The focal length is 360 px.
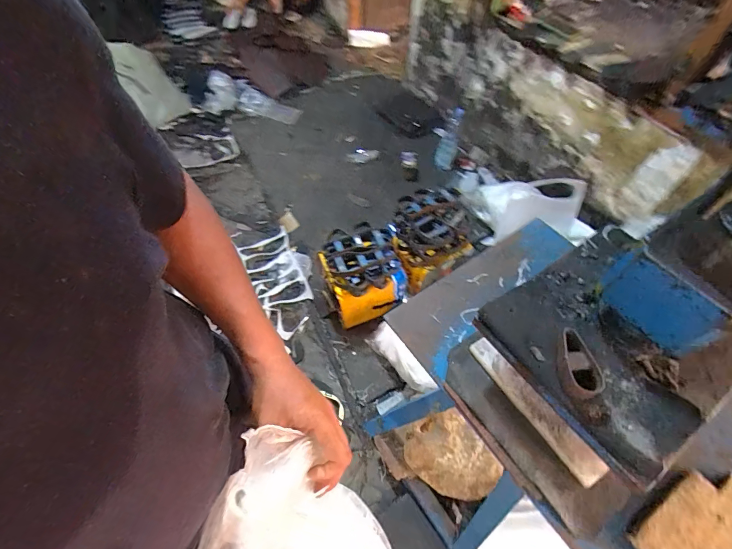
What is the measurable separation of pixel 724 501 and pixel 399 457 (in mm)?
761

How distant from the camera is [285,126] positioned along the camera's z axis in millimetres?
2035

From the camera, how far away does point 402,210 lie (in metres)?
1.295

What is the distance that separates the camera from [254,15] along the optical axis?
2305 mm

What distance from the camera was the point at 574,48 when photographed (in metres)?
1.312

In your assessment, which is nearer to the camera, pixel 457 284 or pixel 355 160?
pixel 457 284

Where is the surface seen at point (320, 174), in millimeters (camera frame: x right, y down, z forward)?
(-242, -525, 1913)

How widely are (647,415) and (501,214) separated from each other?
3.828 feet

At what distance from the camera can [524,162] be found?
1.708 m

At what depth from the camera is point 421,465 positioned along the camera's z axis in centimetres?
102.1

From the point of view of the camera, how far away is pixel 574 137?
1450 millimetres

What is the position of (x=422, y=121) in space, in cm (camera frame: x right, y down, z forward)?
(35.5, -95.4, 227.2)

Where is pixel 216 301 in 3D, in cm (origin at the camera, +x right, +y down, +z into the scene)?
(-15.7, 2.9, 38.3)

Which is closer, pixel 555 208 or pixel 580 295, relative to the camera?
pixel 580 295

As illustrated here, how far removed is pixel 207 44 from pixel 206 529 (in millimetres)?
2668

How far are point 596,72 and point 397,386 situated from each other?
132.5cm

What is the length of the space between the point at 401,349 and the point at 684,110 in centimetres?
114.3

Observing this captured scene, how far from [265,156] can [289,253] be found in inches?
28.23

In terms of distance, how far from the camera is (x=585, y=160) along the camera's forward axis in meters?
1.459

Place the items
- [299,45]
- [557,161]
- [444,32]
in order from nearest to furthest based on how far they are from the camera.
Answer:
[557,161]
[444,32]
[299,45]

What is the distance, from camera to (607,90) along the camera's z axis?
1.246 meters

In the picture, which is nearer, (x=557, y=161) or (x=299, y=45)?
(x=557, y=161)

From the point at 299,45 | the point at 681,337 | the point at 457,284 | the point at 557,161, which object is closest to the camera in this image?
the point at 681,337
